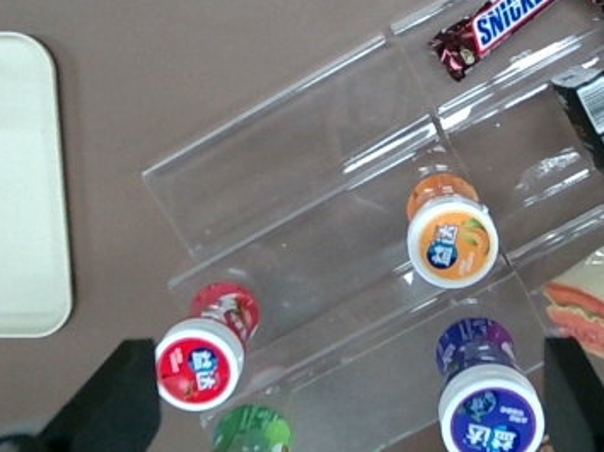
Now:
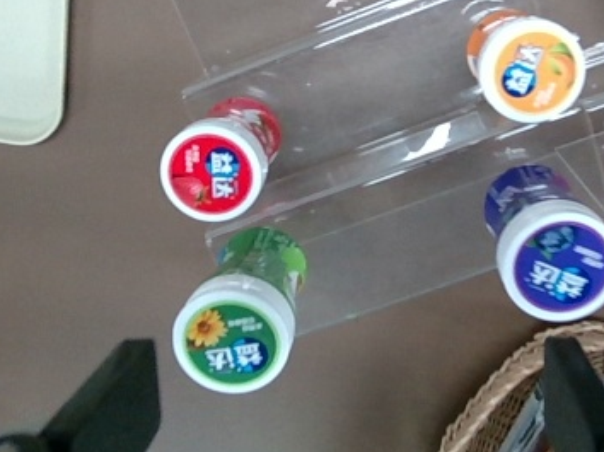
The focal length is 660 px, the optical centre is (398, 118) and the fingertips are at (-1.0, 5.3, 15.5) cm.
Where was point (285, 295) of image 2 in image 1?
out of view
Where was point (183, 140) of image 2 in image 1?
[167, 345]
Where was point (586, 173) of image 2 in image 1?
[522, 316]
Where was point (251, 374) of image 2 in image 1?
out of view
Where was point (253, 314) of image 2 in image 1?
out of view
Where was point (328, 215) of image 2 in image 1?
[307, 380]
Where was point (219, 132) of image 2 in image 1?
[196, 334]
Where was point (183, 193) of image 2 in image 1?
[173, 390]
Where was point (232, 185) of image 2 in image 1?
[214, 377]
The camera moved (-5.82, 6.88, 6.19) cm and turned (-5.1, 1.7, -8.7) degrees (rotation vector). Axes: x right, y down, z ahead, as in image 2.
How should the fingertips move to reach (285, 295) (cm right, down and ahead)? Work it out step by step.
Match in image 1: out of view, so can't triangulate
Depth ~ 32.2 cm
Right of the camera = (x - centre x) * depth / focal length = (285 - 398) * 32.2 / 660 = -5.5 cm
Down from the camera = (y - centre y) * depth / focal length = (295 - 118) * 32.2 / 660 = 8.6 cm
Offset = (right, down, depth) - fingertips = (-5.5, 8.6, 32.2) - (-1.0, 5.3, 15.5) = (-4.5, 3.3, 16.7) cm
Between the fingers? no
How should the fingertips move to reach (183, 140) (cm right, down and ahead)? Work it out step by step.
Match in image 1: (167, 345)
Lens distortion: small
Without the rotation = (167, 345) rotated by (5.1, -1.7, 8.7) degrees = (124, 245)
Parallax in y = 245 - 140 = 105 px
Pixels from centre = 245 - 118 = 127 px
Depth = (focal length * move down - pixels from centre * move ahead) / parallax = (660 * 6.88 - 127 * 6.19) / 105 = (4540.8 - 786.13) / 105 = 3754.67 / 105 = 35.8 cm
Right of the camera = (x - centre x) * depth / focal length = (183 - 398) * 35.8 / 660 = -11.7 cm
Down from the camera = (y - centre y) * depth / focal length = (140 - 118) * 35.8 / 660 = 1.2 cm
Offset = (right, down, depth) - fingertips = (-11.7, 1.2, 35.8) - (-1.0, 5.3, 15.5) = (-10.7, -4.1, 20.3) cm
Between the fingers? no
